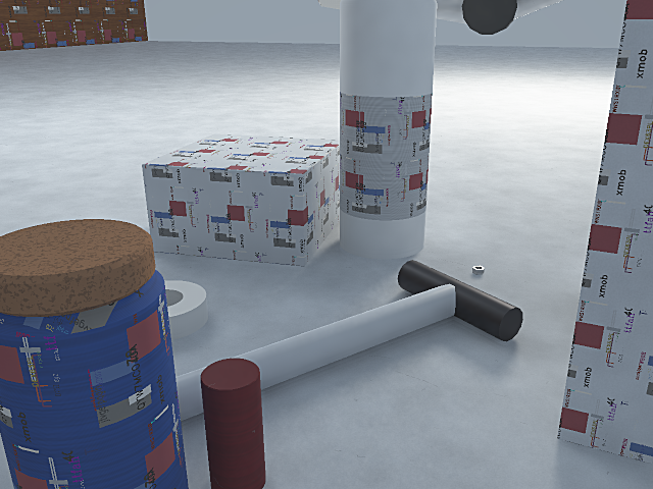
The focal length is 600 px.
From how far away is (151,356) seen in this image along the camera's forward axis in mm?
226

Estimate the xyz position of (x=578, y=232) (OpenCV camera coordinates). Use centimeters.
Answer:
(27.6, -1.3, 64.9)

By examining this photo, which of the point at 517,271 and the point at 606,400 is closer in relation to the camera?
the point at 606,400

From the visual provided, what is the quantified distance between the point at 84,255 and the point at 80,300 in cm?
1.9

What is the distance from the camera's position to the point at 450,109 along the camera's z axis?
1.498 metres

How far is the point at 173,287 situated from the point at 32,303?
0.935 ft

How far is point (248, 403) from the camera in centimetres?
27.8

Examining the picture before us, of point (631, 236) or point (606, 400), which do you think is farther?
point (606, 400)

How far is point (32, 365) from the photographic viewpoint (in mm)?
204

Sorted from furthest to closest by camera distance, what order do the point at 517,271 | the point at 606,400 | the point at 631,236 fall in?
the point at 517,271, the point at 606,400, the point at 631,236

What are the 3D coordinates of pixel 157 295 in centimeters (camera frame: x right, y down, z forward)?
(-6.3, 1.9, 22.8)

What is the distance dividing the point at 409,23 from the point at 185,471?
399 millimetres

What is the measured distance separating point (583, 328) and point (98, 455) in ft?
0.768

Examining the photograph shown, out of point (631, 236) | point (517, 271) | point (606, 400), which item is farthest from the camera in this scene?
point (517, 271)

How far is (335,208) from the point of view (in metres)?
0.666

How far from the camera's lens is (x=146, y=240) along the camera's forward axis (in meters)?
0.227

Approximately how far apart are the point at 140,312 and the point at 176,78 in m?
2.153

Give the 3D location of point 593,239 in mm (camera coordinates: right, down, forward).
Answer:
(130, -2, 289)

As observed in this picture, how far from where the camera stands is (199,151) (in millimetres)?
627

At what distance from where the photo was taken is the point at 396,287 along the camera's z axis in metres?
0.522

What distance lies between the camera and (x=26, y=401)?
0.210m

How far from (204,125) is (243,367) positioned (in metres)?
1.070
